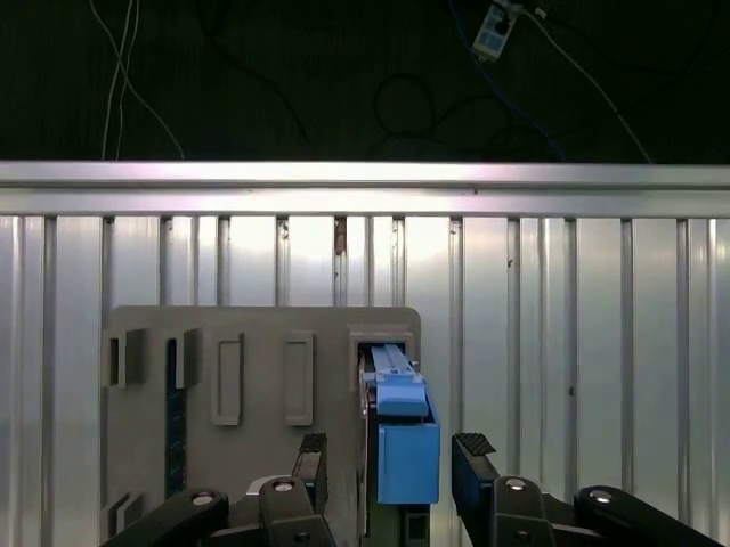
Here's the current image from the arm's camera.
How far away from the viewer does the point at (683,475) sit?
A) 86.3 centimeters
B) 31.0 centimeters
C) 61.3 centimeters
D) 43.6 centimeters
B
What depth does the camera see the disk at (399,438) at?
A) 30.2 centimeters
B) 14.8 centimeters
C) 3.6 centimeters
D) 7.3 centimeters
B
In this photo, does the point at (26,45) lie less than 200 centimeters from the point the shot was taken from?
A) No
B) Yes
B
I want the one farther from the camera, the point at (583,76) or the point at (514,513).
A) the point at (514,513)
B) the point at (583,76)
B
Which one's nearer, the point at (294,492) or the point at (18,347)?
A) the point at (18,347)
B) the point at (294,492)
B
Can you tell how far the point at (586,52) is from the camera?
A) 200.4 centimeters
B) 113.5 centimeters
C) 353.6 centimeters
B
